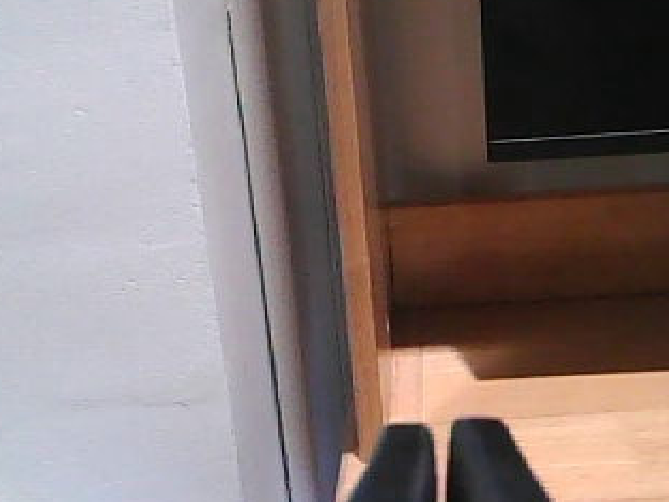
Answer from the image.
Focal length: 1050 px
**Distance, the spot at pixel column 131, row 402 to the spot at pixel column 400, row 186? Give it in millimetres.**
307 mm

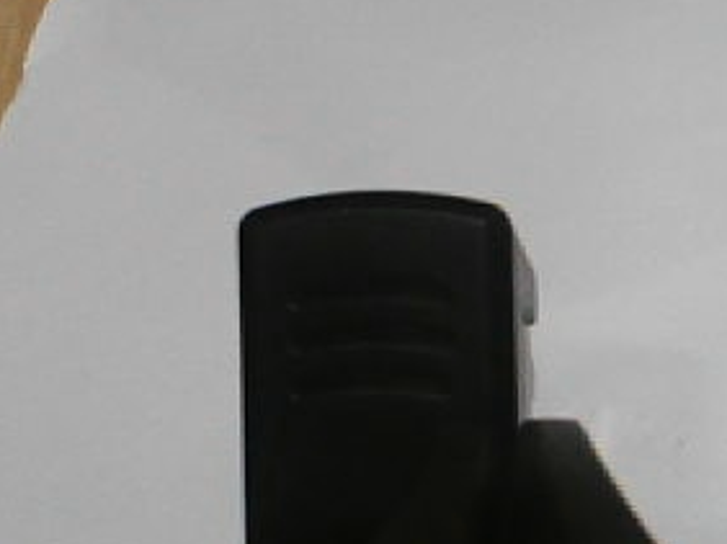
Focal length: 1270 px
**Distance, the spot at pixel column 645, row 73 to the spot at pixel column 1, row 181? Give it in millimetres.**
133 mm

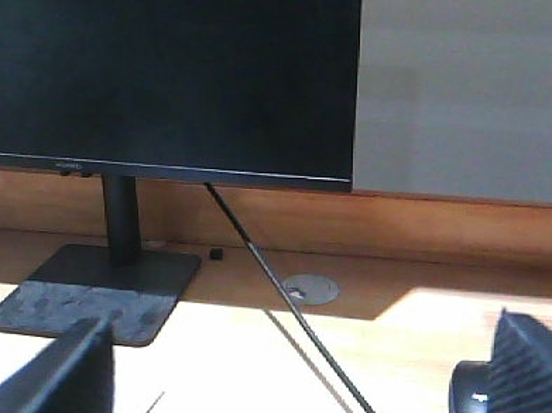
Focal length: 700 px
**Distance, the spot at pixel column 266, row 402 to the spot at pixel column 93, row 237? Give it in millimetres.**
397 mm

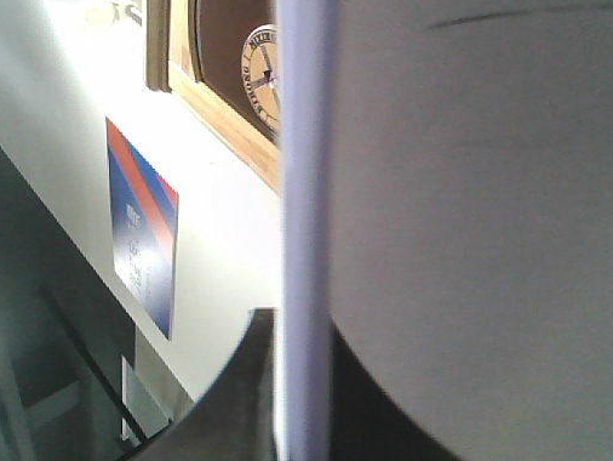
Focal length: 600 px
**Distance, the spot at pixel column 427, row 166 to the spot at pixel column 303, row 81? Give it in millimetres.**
234 mm

